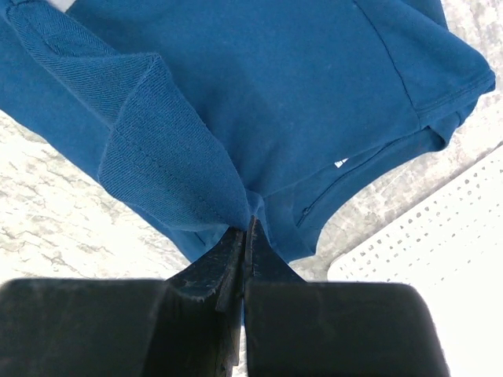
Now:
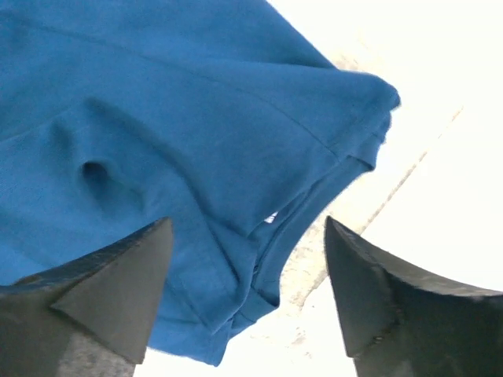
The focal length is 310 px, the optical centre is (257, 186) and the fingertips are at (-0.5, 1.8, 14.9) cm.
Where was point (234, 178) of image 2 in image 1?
[329, 108]
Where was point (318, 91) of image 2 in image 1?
[431, 50]
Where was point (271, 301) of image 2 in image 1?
[311, 247]
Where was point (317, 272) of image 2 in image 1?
[352, 237]
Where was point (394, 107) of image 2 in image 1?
[487, 92]
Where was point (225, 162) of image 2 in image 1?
[328, 89]
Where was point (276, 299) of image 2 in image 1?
[313, 247]
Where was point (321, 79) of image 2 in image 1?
[439, 38]
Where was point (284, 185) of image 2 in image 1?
[365, 133]
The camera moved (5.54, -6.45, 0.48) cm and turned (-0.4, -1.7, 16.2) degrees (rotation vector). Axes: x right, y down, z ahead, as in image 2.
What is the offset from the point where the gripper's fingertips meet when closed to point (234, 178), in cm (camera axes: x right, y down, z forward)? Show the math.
In image 1: (329, 108)
Lens distortion: small
Corrected for the turn = (329, 108) rotated by (0.4, 1.7, -16.2) degrees = (314, 87)
Disparity in y = 87 - 178 = -91 px
Pixels from centre = 87 - 186 = -99 px
Depth = (focal length * move down - pixels from centre * move ahead) / disparity = (310 * (-6.45) - (-99) * 0.48) / (-91) = (-1999.5 - (-47.52)) / (-91) = -1951.98 / (-91) = 21.5 cm
Right of the camera = (x - centre x) * depth / focal length = (234 - 257) * 21.5 / 310 = -1.6 cm
Down from the camera = (y - centre y) * depth / focal length = (178 - 186) * 21.5 / 310 = -0.6 cm
Offset = (right, down, depth) - fingertips = (-1.6, -0.6, 21.5) - (-0.5, 1.8, 14.9) = (-1.1, -2.4, 6.6) cm
Between the fingers? no
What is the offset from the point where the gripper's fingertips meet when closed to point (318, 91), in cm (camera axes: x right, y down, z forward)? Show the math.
In image 1: (431, 50)
Lens distortion: small
Corrected for the turn = (431, 50) rotated by (0.4, 1.7, -16.2) degrees = (397, 0)
Disparity in y = 0 - 91 = -91 px
Pixels from centre = 0 - 186 = -186 px
Depth = (focal length * move down - pixels from centre * move ahead) / disparity = (310 * (-6.45) - (-186) * 0.48) / (-91) = (-1999.5 - (-89.28)) / (-91) = -1910.22 / (-91) = 21.0 cm
Right of the camera = (x - centre x) * depth / focal length = (318 - 257) * 21.0 / 310 = 4.1 cm
Down from the camera = (y - centre y) * depth / focal length = (91 - 186) * 21.0 / 310 = -6.4 cm
Offset = (right, down, depth) - fingertips = (4.1, -6.4, 21.0) - (-0.5, 1.8, 14.9) = (4.6, -8.2, 6.1) cm
Between the fingers? no
